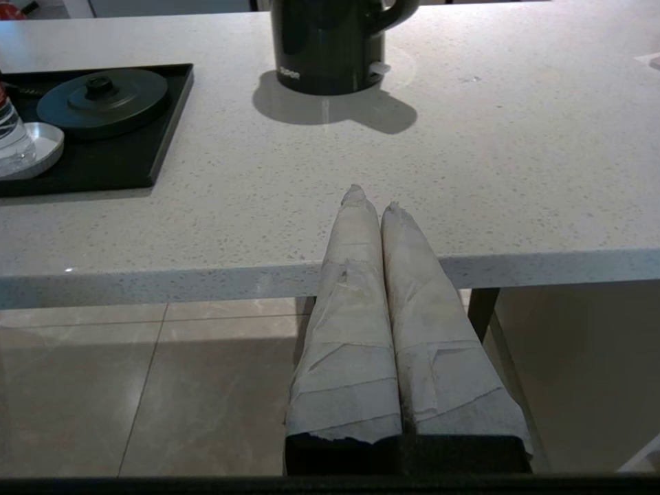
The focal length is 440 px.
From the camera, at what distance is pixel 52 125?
448 millimetres

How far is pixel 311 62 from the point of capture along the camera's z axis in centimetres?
49.1

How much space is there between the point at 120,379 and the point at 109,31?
0.87m

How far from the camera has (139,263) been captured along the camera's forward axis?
0.33 metres

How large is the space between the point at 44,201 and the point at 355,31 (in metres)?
0.34

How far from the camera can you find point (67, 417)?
111.3 cm

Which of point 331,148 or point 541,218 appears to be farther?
point 331,148

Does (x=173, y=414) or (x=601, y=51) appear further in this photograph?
(x=173, y=414)

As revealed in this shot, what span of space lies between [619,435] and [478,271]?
62.6cm

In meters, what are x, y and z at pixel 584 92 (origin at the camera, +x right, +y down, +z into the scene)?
(0.291, -0.177, 0.495)

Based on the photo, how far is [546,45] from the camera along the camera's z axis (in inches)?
23.43

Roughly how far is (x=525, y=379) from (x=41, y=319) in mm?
1369

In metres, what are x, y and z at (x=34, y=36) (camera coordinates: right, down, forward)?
(-0.451, -0.322, 0.683)

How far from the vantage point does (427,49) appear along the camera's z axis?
0.60 metres

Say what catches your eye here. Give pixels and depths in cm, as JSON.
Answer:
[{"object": "tray", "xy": [125, 157], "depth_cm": 42.6}, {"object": "kettle", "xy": [324, 41], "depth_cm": 47.2}]

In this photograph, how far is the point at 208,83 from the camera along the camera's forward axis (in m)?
0.54

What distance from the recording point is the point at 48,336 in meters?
1.28

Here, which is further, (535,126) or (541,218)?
(535,126)
